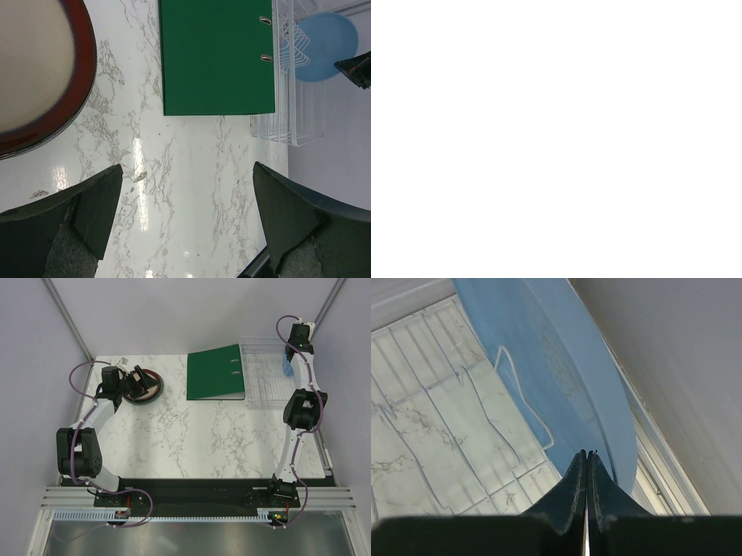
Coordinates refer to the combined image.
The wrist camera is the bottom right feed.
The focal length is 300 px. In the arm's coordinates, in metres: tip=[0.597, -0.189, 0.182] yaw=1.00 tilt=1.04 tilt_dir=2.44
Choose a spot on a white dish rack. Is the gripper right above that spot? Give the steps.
White dish rack: at (414, 410)
Spot straight below the gripper: (587, 461)
Error right in the image ≈ -0.130 m
Error up in the image ≈ 0.050 m
Image right, in the arm's axes = (cos(yaw), sin(yaw)) = (cos(1.00), sin(1.00)) = (0.540, 0.841)
Image up, in the arm's axes = (-sin(yaw), cos(yaw)) = (-0.841, 0.540)
Move = error right × image right + error up × image up = -0.130 × (0.540, 0.841) + 0.050 × (-0.841, 0.540) = (-0.112, -0.082) m
Goal = tip + move = (0.597, -0.189) + (-0.112, -0.082) = (0.485, -0.271) m
Length of the move = √((-0.112)² + (-0.082)²) = 0.139 m
Lined up (within 0.02 m)? 0.139 ≥ 0.02, so no
